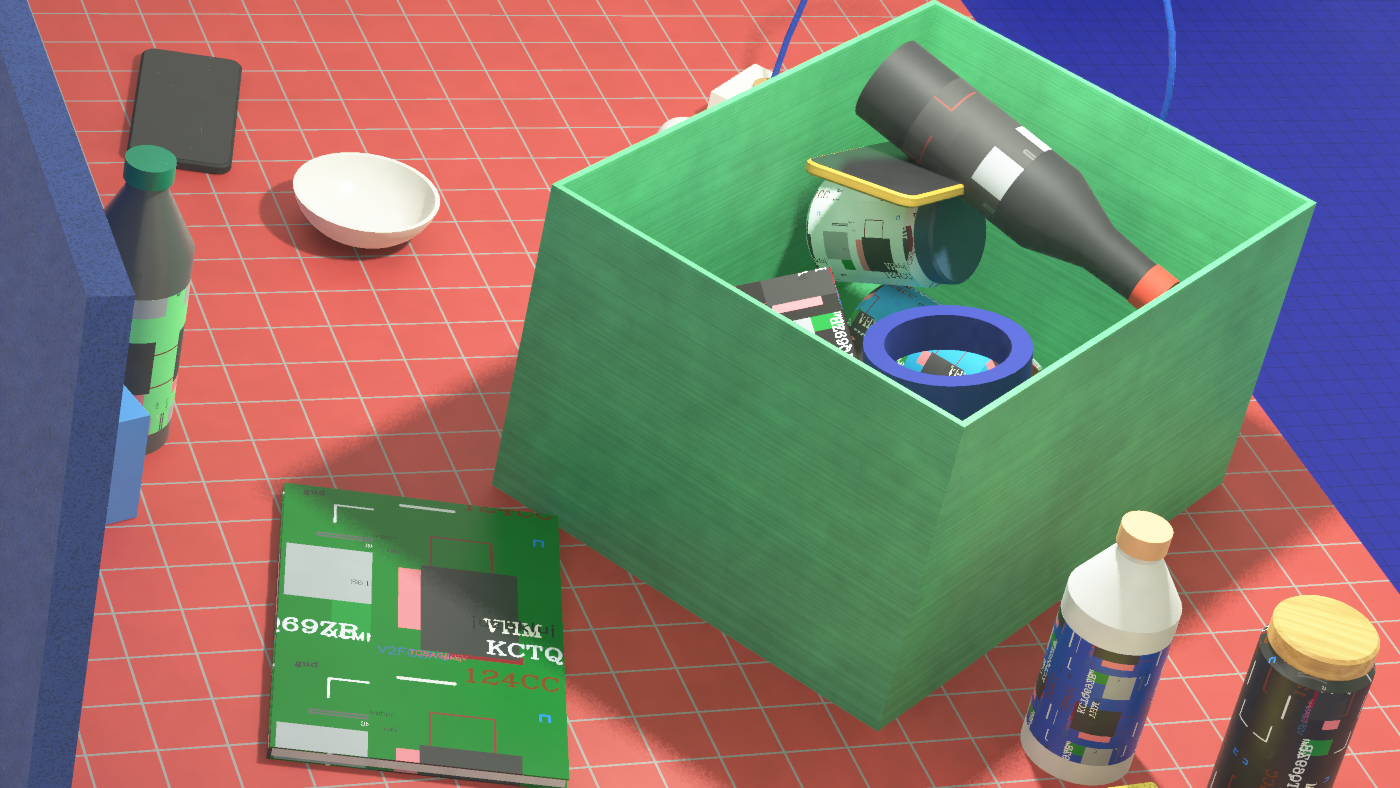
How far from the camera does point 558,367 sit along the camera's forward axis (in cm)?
222.8

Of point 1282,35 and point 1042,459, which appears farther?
point 1282,35

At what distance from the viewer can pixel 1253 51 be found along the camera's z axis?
196.22 inches

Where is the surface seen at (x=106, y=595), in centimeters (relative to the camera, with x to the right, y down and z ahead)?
(-34.1, 11.6, 213.8)

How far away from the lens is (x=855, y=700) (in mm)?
2174

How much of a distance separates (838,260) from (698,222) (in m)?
0.117

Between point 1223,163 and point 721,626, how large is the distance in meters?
0.452

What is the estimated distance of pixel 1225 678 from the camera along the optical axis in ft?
7.483

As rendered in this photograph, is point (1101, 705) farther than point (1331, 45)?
No

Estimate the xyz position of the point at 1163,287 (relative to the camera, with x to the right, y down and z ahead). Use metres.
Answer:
(0.288, -0.066, 2.311)

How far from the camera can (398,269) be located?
2478 mm

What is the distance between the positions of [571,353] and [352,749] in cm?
29.7

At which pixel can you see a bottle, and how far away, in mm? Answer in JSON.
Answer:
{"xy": [1003, 170], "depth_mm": 2327}

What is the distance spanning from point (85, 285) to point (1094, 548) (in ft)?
3.121

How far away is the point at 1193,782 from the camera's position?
2.190 meters

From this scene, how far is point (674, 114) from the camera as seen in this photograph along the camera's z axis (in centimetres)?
272.0

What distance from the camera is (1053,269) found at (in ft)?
8.129

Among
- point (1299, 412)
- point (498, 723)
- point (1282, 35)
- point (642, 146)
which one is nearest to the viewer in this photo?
point (498, 723)
